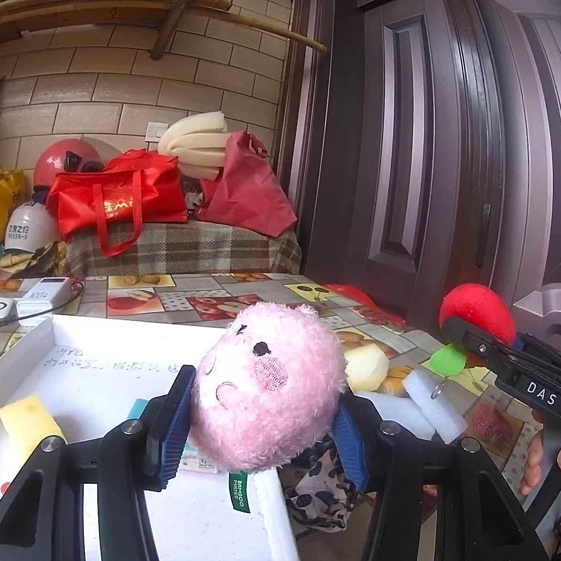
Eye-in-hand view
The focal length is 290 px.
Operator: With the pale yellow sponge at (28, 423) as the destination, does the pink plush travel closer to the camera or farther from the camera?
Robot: farther
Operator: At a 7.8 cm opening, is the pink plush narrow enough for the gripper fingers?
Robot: yep
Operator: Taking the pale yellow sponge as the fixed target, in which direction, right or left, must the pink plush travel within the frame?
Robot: left
